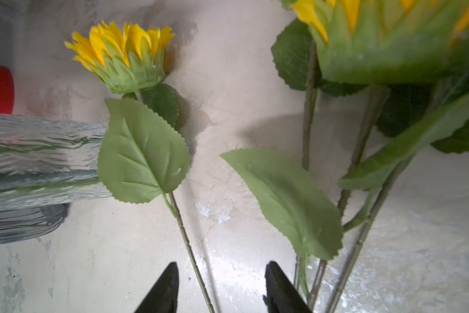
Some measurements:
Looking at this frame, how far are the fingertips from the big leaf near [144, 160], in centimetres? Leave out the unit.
8.3
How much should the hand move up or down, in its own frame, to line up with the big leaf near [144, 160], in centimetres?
3.3 up
